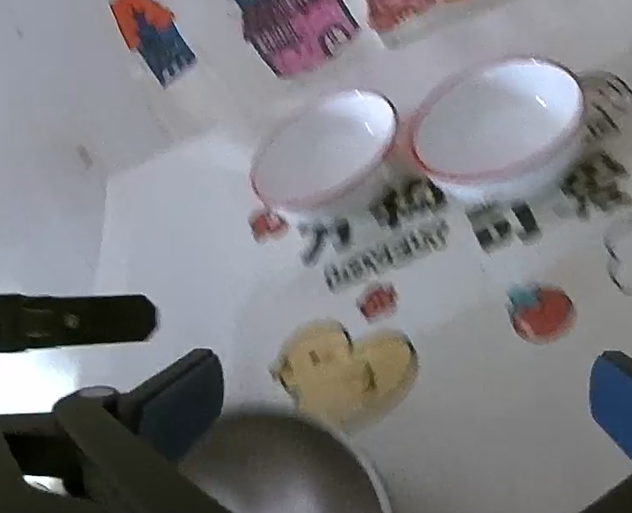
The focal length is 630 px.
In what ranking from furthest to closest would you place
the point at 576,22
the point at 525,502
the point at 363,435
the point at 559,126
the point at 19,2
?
the point at 19,2 > the point at 576,22 > the point at 559,126 > the point at 363,435 > the point at 525,502

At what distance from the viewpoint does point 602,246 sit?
0.252 m

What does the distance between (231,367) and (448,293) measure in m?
0.118

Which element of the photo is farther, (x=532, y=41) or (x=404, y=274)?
(x=532, y=41)

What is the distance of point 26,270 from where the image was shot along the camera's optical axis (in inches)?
23.66

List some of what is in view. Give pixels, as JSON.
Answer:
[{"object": "steel bowl", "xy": [285, 473]}]

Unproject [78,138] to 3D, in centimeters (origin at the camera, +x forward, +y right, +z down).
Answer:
(49.1, -20.2, -9.4)

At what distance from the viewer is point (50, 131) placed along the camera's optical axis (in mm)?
486

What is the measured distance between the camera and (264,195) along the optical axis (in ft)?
1.105

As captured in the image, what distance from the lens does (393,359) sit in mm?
272

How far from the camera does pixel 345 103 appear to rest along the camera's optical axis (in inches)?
13.99

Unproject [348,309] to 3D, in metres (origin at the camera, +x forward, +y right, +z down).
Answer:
(0.304, 0.016, 0.026)

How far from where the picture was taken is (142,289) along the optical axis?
15.78 inches

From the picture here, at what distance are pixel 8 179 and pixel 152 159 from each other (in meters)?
0.148

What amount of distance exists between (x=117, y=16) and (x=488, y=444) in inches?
14.85

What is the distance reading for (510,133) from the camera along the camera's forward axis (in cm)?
30.4

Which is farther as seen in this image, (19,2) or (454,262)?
(19,2)

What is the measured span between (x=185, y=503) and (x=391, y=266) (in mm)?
247
